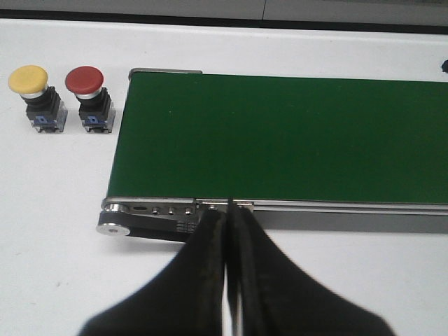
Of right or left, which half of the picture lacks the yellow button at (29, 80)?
right
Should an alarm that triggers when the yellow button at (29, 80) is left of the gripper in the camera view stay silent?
no
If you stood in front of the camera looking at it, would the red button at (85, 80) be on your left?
no
